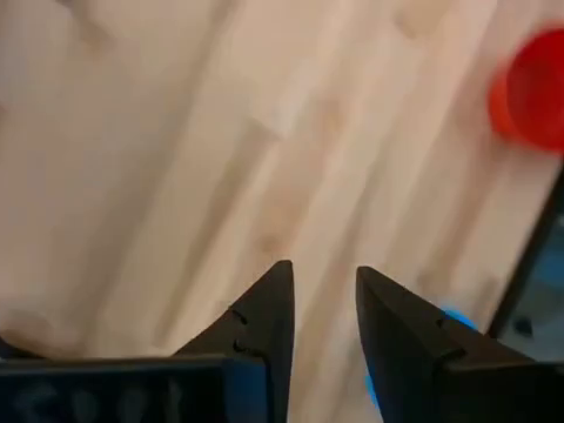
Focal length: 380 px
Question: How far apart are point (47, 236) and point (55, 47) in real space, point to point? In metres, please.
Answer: approx. 0.166 metres

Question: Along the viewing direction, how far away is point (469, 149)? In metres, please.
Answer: approx. 0.379 metres

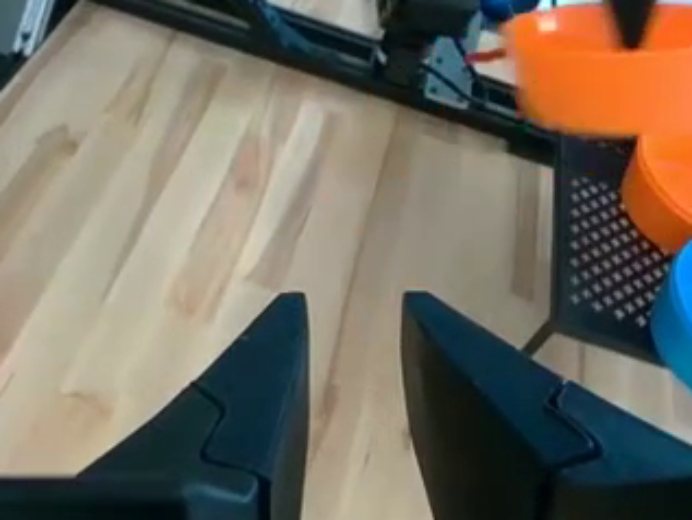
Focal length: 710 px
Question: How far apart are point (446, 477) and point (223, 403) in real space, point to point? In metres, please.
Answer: approx. 0.033 metres

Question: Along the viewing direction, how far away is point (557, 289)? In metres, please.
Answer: approx. 0.503 metres

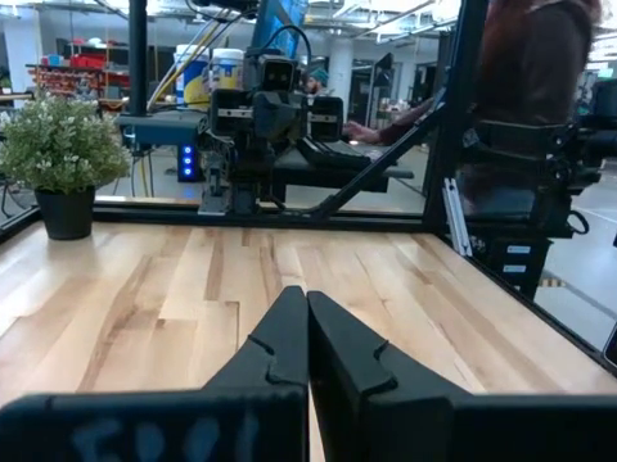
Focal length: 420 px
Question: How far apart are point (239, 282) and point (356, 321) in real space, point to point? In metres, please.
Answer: approx. 0.478 metres

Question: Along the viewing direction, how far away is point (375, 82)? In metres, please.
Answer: approx. 4.081 metres

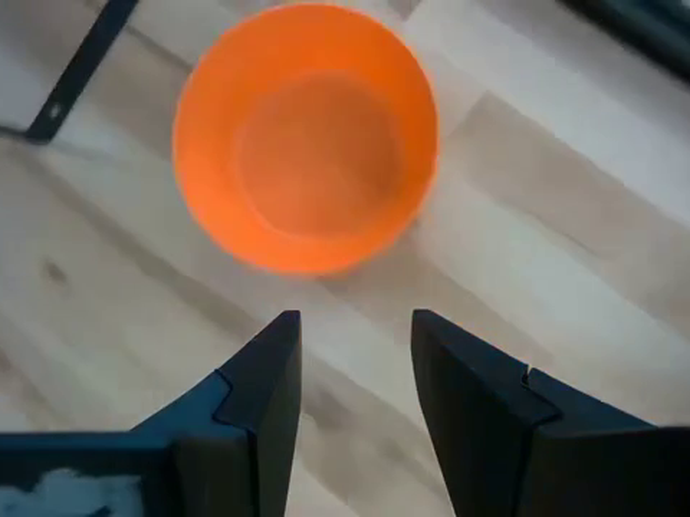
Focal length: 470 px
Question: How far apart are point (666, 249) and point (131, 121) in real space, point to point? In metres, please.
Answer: approx. 0.287 metres

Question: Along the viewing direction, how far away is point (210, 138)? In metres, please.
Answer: approx. 0.228 metres

